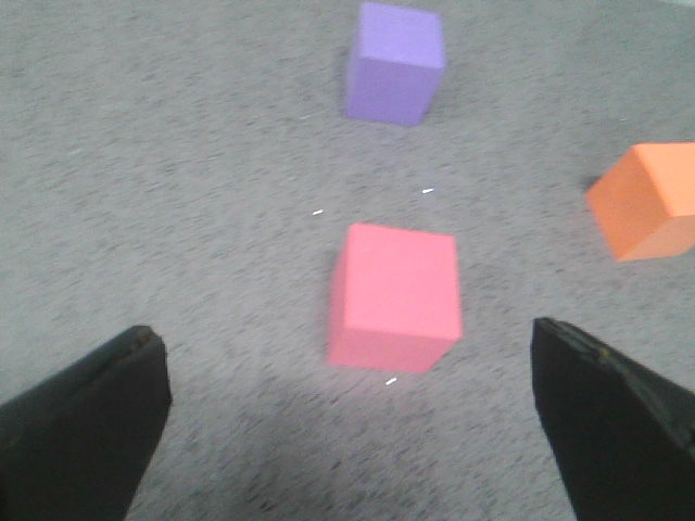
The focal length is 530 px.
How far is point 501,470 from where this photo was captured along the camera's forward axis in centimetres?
29.6

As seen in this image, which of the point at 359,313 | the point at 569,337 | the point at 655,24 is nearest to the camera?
the point at 569,337

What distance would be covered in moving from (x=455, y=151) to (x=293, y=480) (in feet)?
0.862

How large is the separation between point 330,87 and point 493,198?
0.155 meters

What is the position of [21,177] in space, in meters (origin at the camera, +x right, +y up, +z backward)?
(-0.203, 0.037, -0.333)

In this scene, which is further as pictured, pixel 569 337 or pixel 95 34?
pixel 95 34

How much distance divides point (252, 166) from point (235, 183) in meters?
0.019

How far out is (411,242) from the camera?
28.9 cm

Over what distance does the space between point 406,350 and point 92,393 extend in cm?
22.0

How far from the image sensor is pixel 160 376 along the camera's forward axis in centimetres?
9.5

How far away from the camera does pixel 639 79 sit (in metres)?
0.510

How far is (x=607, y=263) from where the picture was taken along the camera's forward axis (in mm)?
387

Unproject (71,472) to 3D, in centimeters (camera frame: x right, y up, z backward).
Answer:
(-3.7, -3.1, -7.1)

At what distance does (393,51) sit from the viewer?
1.219ft

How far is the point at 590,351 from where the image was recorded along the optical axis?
0.281 feet

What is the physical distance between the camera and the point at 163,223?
335 mm

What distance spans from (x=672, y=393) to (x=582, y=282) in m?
0.324

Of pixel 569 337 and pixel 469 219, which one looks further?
pixel 469 219

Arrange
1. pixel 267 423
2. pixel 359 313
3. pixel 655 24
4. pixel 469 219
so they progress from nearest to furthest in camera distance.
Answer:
pixel 359 313
pixel 267 423
pixel 469 219
pixel 655 24

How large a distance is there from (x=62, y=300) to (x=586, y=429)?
0.291 metres

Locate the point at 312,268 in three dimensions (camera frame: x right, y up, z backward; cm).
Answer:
(-2.3, -2.1, -33.8)

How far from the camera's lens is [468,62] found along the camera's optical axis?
1.563ft

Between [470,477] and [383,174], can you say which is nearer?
[470,477]
